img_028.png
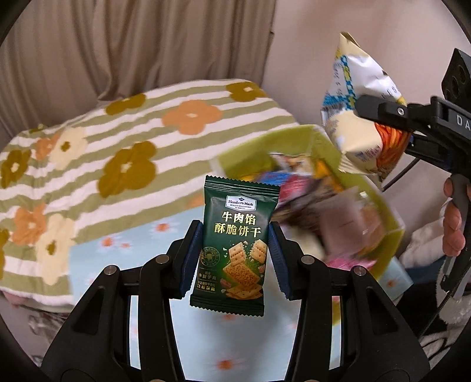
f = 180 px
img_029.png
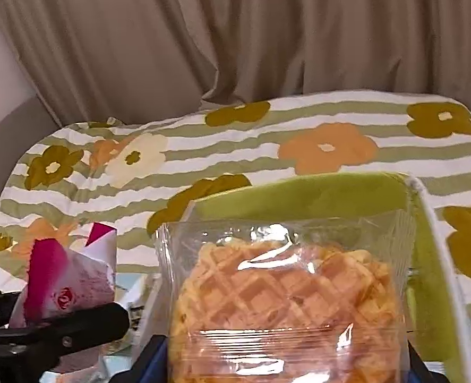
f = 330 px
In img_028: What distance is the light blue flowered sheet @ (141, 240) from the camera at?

31.1 cm

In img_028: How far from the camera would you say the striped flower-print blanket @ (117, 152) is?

66.9 cm

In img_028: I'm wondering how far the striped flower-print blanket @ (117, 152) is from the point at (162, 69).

71.6 cm

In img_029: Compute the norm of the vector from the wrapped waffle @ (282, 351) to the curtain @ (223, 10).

134.9 cm

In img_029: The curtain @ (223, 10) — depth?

117.7 cm

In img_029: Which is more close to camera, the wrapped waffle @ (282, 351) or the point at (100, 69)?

the wrapped waffle @ (282, 351)

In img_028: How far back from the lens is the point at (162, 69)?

100.3 cm

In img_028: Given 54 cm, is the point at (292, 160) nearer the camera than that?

yes

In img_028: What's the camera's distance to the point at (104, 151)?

66.8 cm

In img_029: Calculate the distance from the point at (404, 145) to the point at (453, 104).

37.0 cm

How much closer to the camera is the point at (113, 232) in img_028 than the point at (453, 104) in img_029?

51.5 cm

